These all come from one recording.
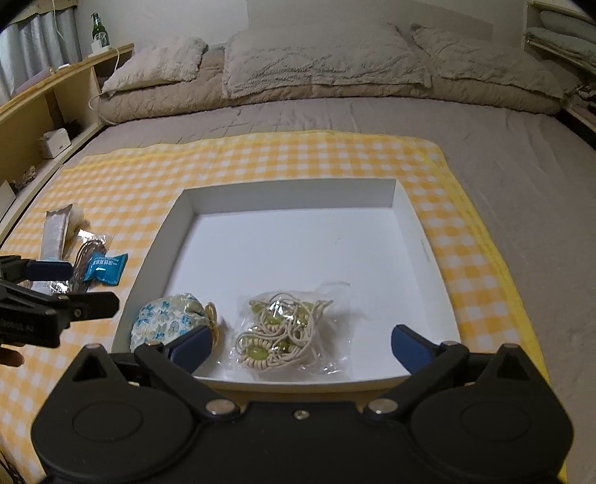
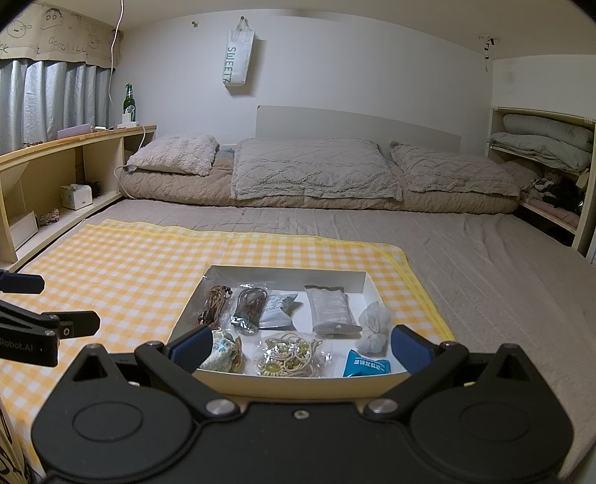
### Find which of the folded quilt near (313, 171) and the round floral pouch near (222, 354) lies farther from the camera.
the folded quilt

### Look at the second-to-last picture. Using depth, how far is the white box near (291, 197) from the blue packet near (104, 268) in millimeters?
roughly 296 mm

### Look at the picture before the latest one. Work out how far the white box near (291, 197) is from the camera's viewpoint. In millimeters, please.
roughly 388 mm

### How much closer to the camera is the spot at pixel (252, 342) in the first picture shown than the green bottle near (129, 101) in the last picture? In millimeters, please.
837 mm

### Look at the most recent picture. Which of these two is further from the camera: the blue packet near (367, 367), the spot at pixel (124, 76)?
the spot at pixel (124, 76)

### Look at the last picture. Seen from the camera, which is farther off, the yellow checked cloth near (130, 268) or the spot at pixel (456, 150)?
the spot at pixel (456, 150)

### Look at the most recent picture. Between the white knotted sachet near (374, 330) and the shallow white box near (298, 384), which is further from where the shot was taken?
the white knotted sachet

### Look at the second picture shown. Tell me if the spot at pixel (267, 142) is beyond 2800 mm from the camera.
no

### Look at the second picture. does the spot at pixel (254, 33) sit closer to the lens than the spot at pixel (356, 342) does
no

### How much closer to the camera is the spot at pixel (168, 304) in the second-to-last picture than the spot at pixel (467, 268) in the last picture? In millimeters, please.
434 mm

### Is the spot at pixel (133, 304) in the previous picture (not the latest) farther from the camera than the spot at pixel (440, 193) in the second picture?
no

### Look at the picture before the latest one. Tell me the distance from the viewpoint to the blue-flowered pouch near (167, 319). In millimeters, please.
roughly 236 mm

